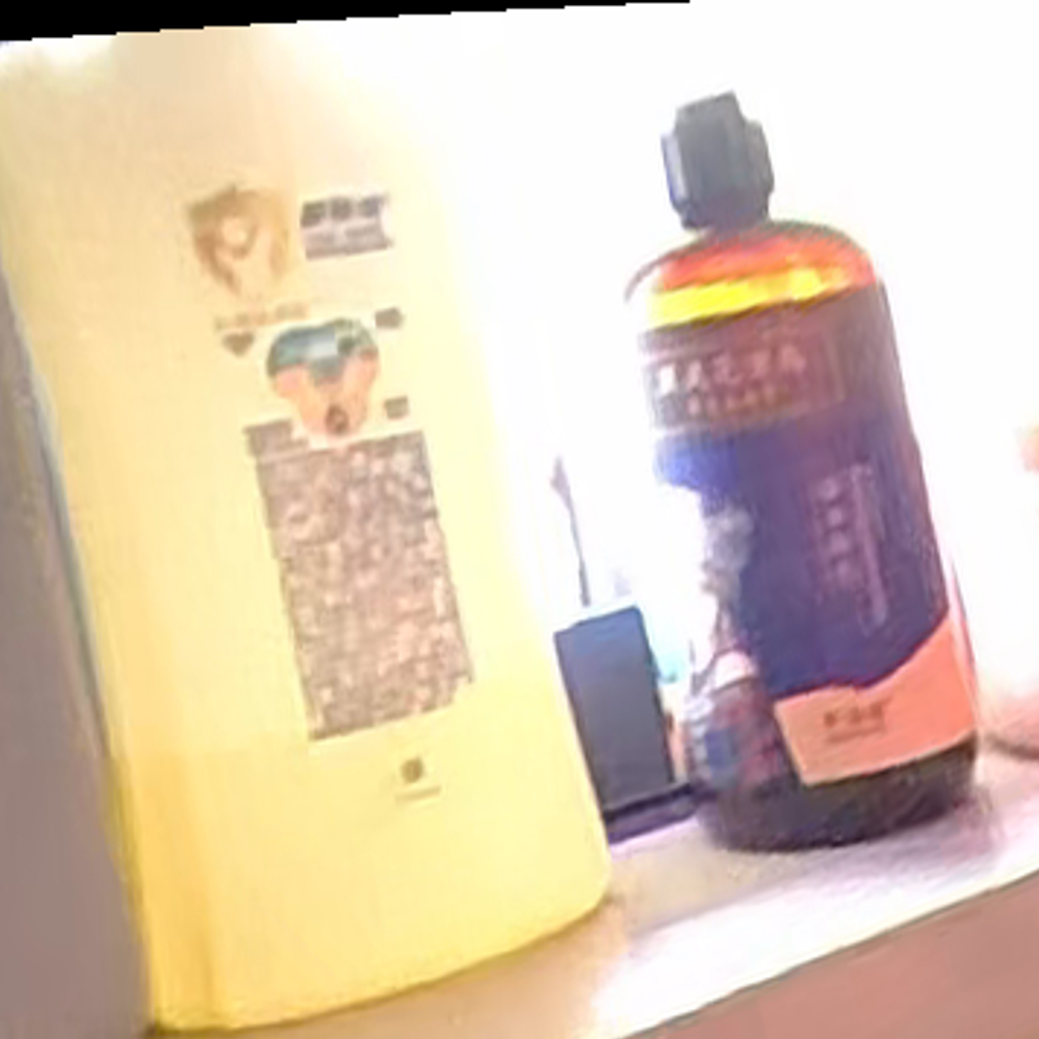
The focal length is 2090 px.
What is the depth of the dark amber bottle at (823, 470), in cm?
47.8
